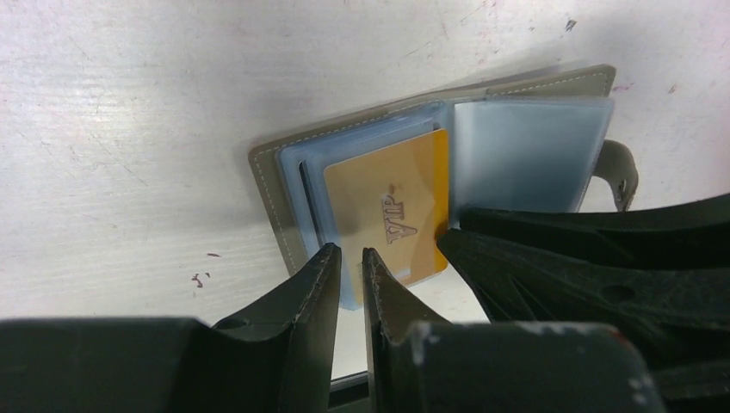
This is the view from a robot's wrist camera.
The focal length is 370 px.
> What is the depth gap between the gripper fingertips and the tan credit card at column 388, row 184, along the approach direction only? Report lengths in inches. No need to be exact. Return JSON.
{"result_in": 1}
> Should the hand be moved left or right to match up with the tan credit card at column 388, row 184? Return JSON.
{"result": "right"}
